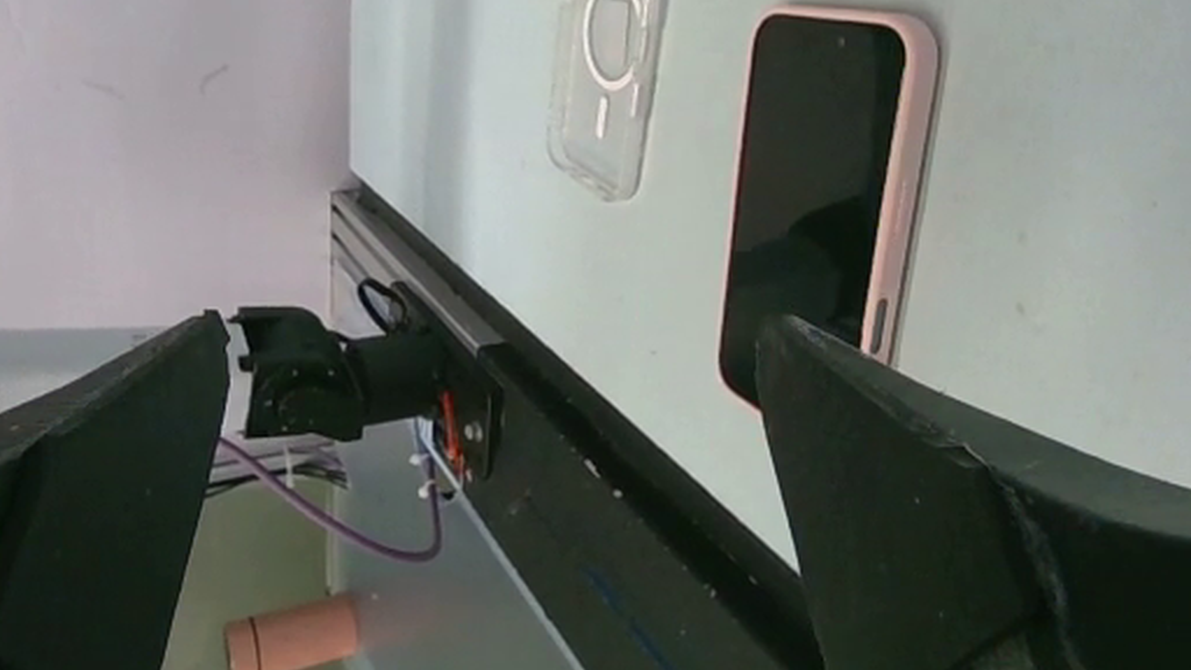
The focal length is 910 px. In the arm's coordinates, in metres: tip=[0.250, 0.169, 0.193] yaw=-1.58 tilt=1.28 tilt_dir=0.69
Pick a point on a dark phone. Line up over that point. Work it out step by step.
Dark phone: at (824, 75)
Where the gripper would land: (1143, 264)
Gap right in the picture: about -0.094 m
Gap up in the picture: about 0.053 m
Picture right, in the arm's axes = (cos(yaw), sin(yaw)) = (cos(-1.58), sin(-1.58)) = (-0.009, -1.000)
Picture up, in the arm's axes = (-sin(yaw), cos(yaw)) = (1.000, -0.009)
Move = gap right * picture right + gap up * picture up = -0.094 * (-0.009, -1.000) + 0.053 * (1.000, -0.009) = (0.054, 0.094) m
New position = tip + move = (0.250, 0.169) + (0.054, 0.094) = (0.304, 0.263) m
Distance to move = sqrt(0.054^2 + 0.094^2) = 0.108 m
Lined up to begin with (within 0.02 m)? 0.108 >= 0.02, so no
